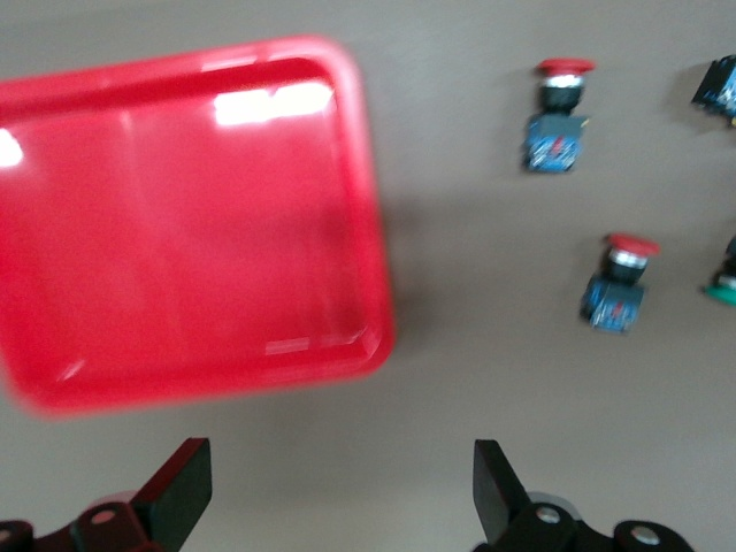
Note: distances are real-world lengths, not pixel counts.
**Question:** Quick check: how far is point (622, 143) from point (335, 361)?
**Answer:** 29.5 cm.

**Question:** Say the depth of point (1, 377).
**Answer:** 40.7 cm.

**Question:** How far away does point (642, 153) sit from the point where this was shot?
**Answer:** 35.9 cm.

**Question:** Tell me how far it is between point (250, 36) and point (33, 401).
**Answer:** 35.3 cm.

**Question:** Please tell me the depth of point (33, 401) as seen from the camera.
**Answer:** 38.0 cm.

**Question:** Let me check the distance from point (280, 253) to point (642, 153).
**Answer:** 30.8 cm.

